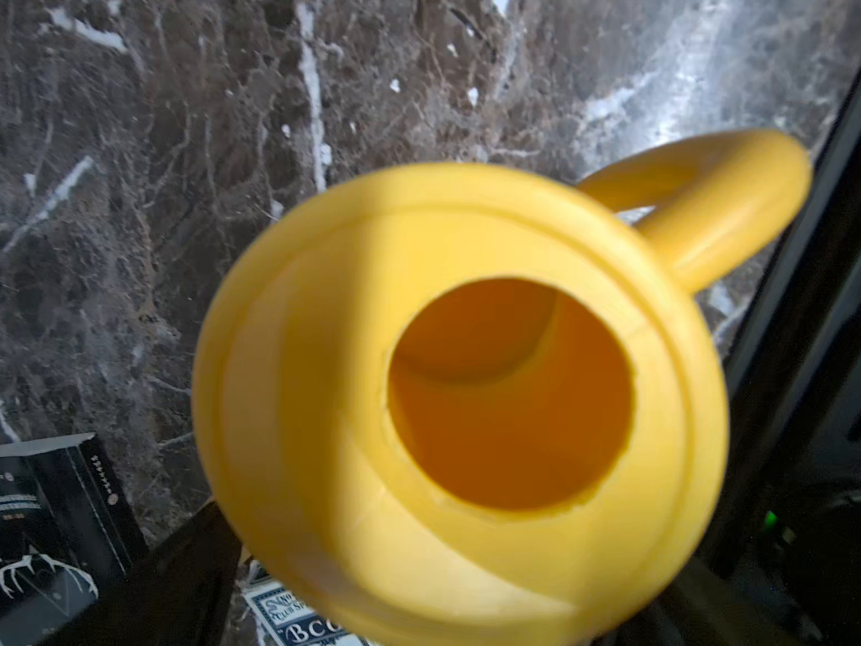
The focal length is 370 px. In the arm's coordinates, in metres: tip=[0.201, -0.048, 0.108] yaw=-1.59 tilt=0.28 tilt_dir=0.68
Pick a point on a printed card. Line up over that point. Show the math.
Printed card: at (296, 621)
Where the gripper would land: (451, 359)
Error right in the picture: about -0.090 m
Error up in the picture: about -0.164 m
Picture right, in the arm's axes = (cos(yaw), sin(yaw)) = (cos(-1.59), sin(-1.59)) = (-0.019, -1.000)
Picture up, in the arm's axes = (-sin(yaw), cos(yaw)) = (1.000, -0.019)
Move = error right * picture right + error up * picture up = -0.090 * (-0.019, -1.000) + (-0.164) * (1.000, -0.019) = (-0.162, 0.093) m
Target = tip + move = (0.201, -0.048) + (-0.162, 0.093) = (0.039, 0.045) m
Distance to move = sqrt((-0.162)^2 + 0.093^2) = 0.187 m
Lined up already (within 0.02 m)? 0.187 >= 0.02, so no
